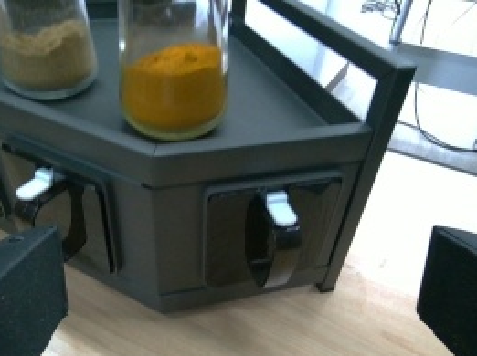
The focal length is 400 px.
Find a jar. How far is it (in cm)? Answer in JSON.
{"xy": [172, 30], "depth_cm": 17.8}
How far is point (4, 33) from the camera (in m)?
0.22
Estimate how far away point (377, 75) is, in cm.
18.2
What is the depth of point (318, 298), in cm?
26.5
